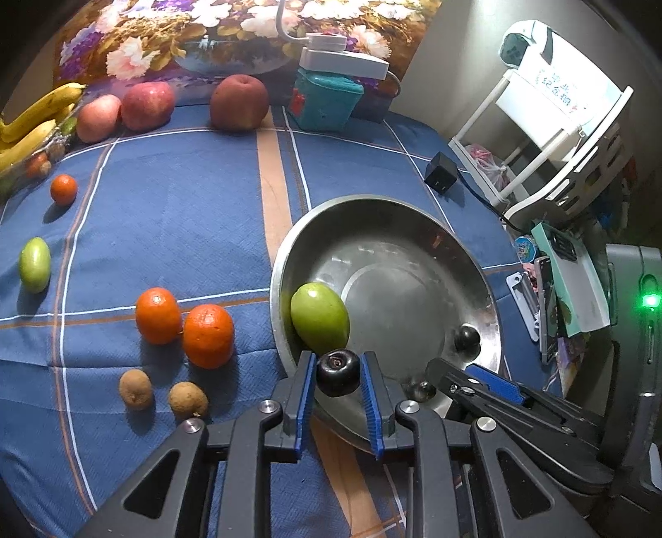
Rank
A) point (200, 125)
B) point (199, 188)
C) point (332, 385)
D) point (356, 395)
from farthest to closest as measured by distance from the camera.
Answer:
point (200, 125)
point (199, 188)
point (356, 395)
point (332, 385)

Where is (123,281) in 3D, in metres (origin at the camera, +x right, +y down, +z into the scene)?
(-0.165, -0.008, 0.148)

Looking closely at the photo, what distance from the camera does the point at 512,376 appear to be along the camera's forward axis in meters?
0.252

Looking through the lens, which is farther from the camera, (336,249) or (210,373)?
(336,249)

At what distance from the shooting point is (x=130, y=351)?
0.436 feet

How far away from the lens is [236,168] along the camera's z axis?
22.6 cm

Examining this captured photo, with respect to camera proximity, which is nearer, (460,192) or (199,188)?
(199,188)

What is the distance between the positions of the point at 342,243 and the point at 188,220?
14.2 cm

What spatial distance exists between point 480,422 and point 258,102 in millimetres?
339

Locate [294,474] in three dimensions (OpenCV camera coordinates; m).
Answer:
(-0.028, 0.127, 0.141)

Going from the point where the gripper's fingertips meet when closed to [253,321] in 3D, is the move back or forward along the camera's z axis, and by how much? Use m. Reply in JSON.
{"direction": "forward", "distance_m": 0.046}

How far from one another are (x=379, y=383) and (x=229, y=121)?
30.7cm

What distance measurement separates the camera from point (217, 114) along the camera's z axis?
0.221m

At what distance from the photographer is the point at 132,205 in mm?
171

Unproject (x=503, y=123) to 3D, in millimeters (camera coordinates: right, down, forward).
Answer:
(494, -490, 499)

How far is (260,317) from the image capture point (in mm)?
179

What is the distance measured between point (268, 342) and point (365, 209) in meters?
0.150

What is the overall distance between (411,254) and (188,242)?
21.8 cm

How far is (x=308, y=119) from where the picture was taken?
28.6cm

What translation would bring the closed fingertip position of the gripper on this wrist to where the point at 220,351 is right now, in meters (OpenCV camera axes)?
(-0.067, 0.001, 0.005)

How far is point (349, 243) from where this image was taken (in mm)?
236

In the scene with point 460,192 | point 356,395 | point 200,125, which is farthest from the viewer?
point 460,192

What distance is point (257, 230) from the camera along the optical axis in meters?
0.206

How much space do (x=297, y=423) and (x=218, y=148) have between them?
283 mm

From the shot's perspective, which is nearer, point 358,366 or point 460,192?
point 358,366

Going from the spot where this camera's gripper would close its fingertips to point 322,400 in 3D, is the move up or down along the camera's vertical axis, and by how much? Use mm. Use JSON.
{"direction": "down", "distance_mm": 33}

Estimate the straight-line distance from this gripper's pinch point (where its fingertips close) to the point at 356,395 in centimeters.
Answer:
6.9
